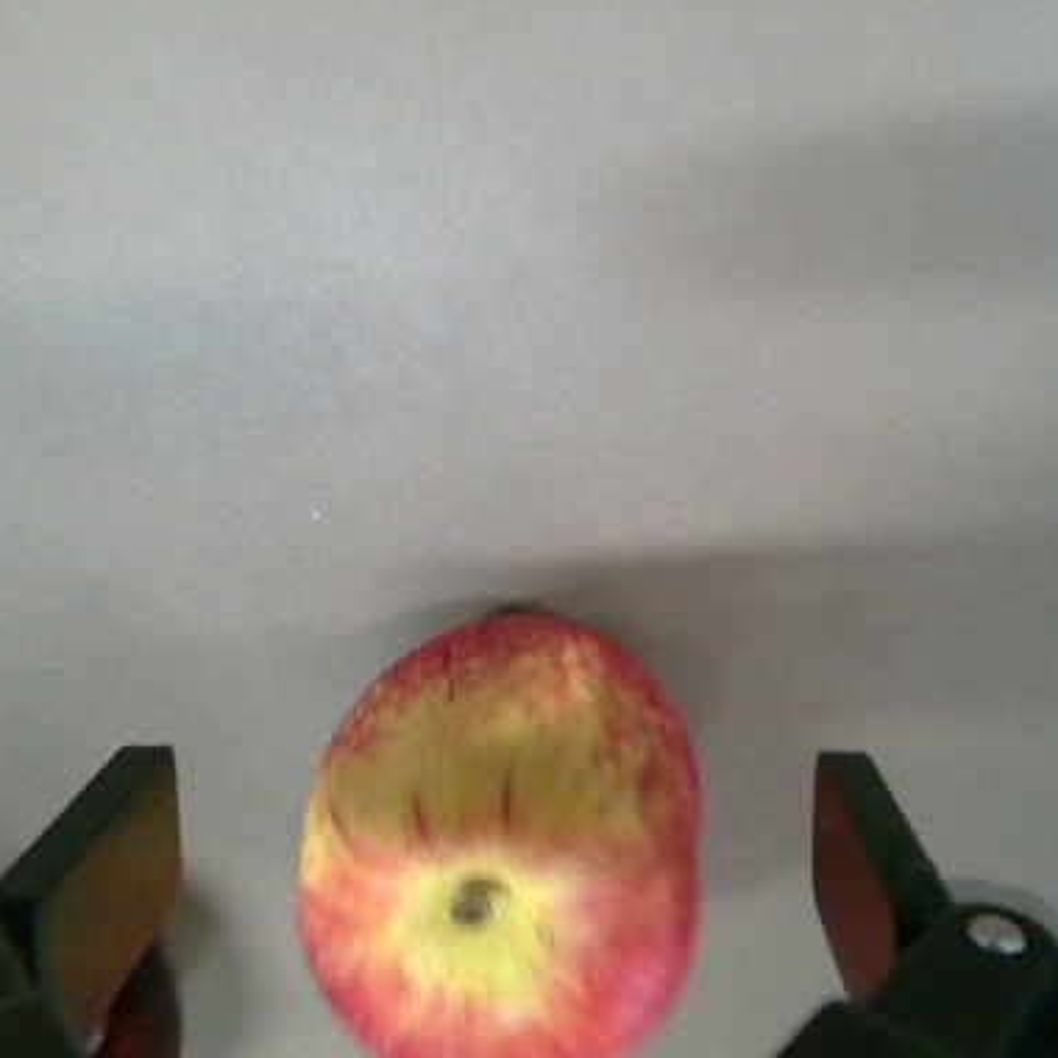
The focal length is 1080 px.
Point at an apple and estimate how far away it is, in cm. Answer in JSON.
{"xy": [494, 906], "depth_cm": 16.4}
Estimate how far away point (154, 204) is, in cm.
21.9
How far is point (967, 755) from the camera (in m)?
0.21
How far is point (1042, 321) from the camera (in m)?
0.20
